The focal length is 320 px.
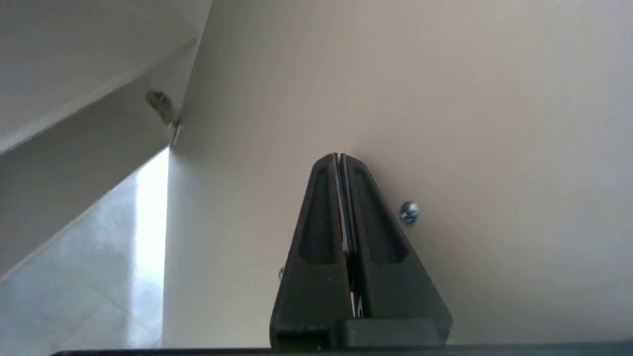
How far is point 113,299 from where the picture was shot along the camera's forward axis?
0.597 m

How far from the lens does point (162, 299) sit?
2.133 feet

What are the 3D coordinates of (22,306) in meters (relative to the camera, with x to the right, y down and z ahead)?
(-0.479, 0.204, 0.527)

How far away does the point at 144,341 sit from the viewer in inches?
23.83

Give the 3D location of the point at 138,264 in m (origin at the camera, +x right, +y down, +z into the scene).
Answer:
(-0.349, 0.165, 0.641)

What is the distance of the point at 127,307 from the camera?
606 mm

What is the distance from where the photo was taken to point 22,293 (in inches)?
20.99

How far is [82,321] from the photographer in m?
0.561

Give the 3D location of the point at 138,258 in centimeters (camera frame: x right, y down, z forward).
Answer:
(-35.1, 15.4, 64.5)

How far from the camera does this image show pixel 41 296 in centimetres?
54.5

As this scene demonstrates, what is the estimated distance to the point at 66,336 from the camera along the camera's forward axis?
1.780ft

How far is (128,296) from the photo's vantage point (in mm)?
620
